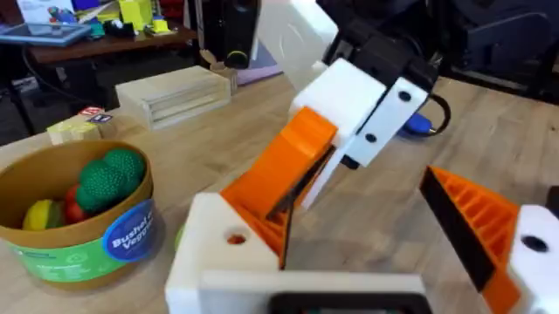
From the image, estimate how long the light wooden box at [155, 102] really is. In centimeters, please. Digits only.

21

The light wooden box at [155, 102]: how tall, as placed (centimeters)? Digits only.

5

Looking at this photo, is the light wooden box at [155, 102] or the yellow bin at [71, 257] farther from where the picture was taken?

light wooden box

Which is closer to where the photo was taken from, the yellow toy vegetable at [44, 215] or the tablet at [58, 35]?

yellow toy vegetable

